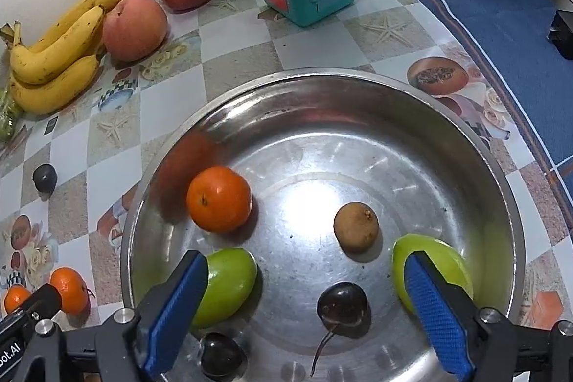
So if the steel bowl seen at [317, 140] were to go to where the small brown round fruit seen at [355, 224] is, what's that move in the camera's left/right, up/down and forward/back?
Answer:
right: 18 mm, down: 50 mm, back: 46 mm
Considering the gripper fingers open to 10 mm, is the small brown round fruit seen at [355, 224] too wide to fit between them?
Answer:
yes
With respect to the dark fruit seen at [222, 361], is the small brown round fruit seen at [355, 224] on the right or the left as seen in the photo?
Answer:
right
